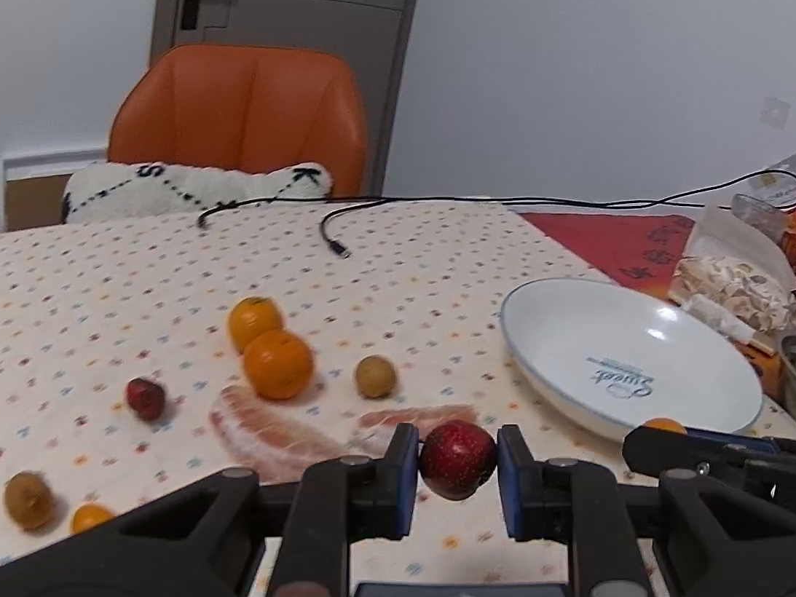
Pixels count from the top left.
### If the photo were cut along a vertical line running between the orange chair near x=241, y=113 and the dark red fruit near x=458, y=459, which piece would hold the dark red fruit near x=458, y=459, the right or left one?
right

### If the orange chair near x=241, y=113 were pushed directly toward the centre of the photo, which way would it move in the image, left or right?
right

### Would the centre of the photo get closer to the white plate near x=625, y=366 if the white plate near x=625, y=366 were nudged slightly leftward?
yes

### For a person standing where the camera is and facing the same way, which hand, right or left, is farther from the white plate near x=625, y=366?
left

